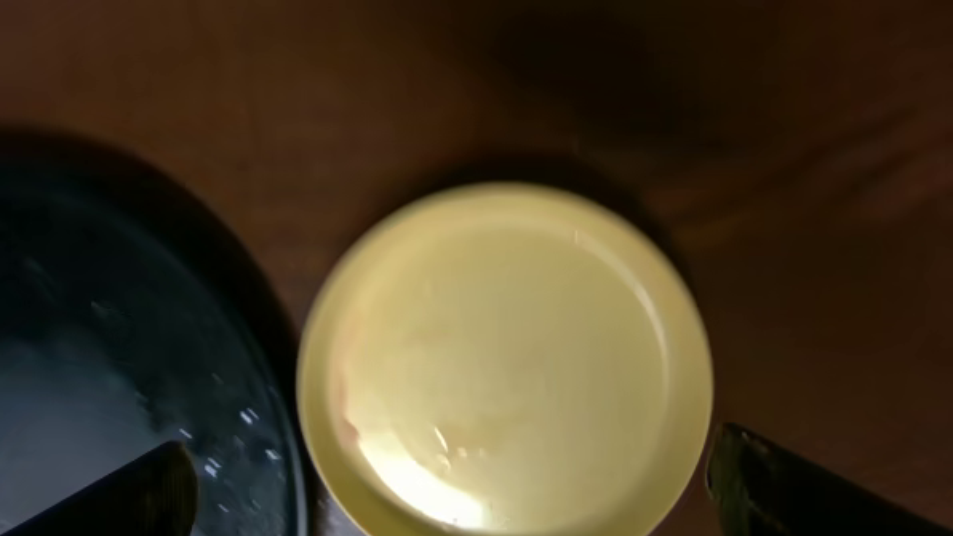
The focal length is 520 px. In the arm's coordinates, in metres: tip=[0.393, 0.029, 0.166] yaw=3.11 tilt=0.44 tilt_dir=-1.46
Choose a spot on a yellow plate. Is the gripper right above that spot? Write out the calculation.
Yellow plate: pixel (507, 362)
Going straight down, the gripper lands at: (459, 357)
Offset right in the image ≈ 0.024 m
Offset up in the image ≈ -0.002 m
Image right, in the arm's axes = (cos(yaw), sin(yaw)) = (cos(3.11), sin(3.11)) = (-1.000, 0.032)
Image up, in the arm's axes = (-sin(yaw), cos(yaw)) = (-0.032, -1.000)
Move = offset right * image right + offset up * image up = 0.024 * (-1.000, 0.032) + (-0.002) * (-0.032, -1.000) = (-0.024, 0.003) m
New position = tip + move = (0.393, 0.029) + (-0.024, 0.003) = (0.369, 0.032) m
Distance to move = sqrt((-0.024)^2 + 0.003^2) = 0.024 m
Lined up (within 0.02 m)? 0.024 >= 0.02, so no
